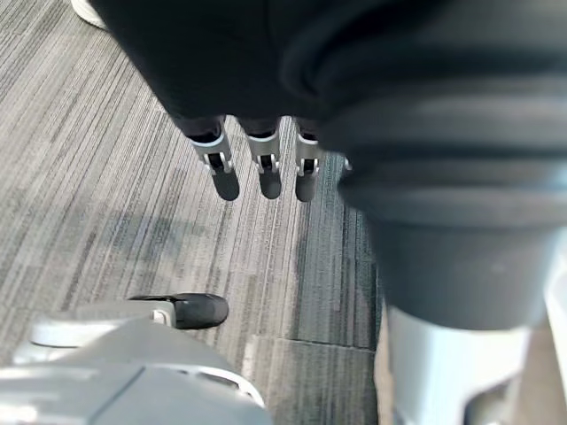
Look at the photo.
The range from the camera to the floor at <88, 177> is 20.9in.
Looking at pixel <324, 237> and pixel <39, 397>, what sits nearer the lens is pixel <39, 397>.
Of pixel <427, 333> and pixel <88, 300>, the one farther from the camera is pixel <88, 300>.
